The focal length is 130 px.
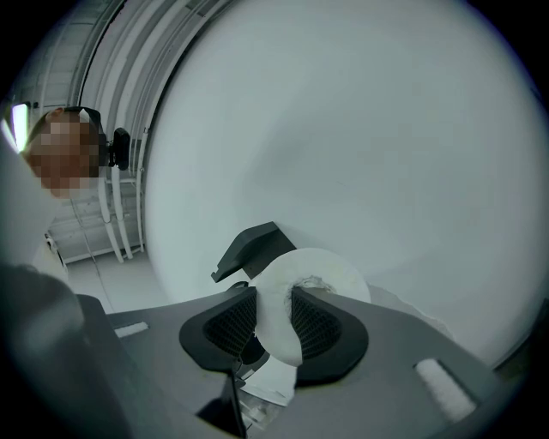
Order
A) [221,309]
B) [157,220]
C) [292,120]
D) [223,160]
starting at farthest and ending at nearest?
[157,220]
[223,160]
[292,120]
[221,309]

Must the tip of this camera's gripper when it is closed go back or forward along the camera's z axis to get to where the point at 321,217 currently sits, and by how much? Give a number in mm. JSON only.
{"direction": "forward", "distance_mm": 95}

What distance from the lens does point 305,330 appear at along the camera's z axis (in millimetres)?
76

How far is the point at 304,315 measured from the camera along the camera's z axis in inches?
3.14

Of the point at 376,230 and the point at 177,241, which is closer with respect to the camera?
the point at 376,230

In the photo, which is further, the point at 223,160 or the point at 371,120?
the point at 223,160

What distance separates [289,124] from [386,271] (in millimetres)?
294

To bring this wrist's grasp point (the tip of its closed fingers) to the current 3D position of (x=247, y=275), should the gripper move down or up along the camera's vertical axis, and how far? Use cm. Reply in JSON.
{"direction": "down", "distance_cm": 9.1}

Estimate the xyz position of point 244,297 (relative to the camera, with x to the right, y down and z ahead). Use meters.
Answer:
(-0.022, 0.057, 0.085)

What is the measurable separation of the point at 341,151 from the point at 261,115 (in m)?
0.171

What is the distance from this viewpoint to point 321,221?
0.203 meters

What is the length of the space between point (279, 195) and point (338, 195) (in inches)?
3.97

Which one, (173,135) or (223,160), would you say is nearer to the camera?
(223,160)

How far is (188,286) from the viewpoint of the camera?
55.7 cm

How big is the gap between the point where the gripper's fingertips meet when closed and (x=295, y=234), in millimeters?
132

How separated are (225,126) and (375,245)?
397mm

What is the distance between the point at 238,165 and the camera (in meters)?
0.265

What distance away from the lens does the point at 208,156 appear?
315 millimetres

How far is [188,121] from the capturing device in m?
0.359

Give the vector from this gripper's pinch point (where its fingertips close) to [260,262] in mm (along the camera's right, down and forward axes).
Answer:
(-27, 44, 177)

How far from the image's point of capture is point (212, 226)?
350 millimetres

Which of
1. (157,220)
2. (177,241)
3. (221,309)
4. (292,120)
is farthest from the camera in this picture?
(157,220)

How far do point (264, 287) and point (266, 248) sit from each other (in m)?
0.164

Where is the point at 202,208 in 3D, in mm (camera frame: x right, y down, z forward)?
(-223, -34, 363)

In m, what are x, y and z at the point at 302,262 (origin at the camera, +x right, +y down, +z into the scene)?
(0.023, 0.036, 0.106)

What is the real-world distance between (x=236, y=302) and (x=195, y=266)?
50.2cm

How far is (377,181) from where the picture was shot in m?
0.153
